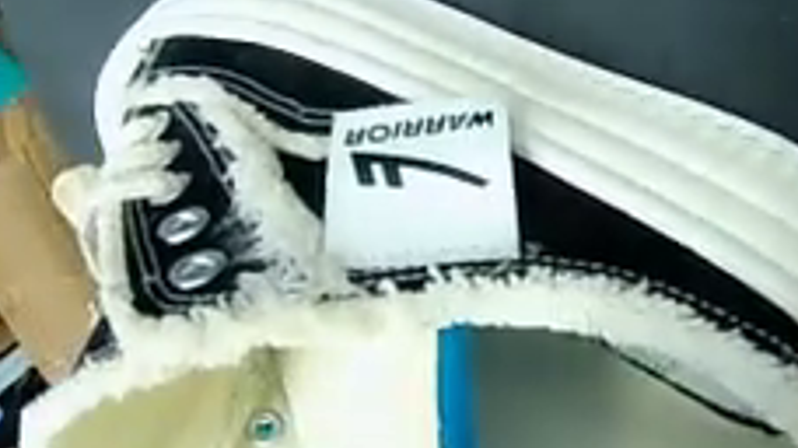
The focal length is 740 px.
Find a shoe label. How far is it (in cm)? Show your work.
Pixel: (421, 173)
Edge pixels: (327, 191), (512, 178)
Apparent size = sqrt((512 - 327)^2 + (191 - 178)^2) = 185 px
True size ≈ 3.4 cm
Depth = focal length * true size / apparent size = 740 * 3.4 / 185 = 13.6 cm
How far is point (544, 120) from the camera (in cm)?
13.9
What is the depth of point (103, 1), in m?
0.303
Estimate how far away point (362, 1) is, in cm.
17.1
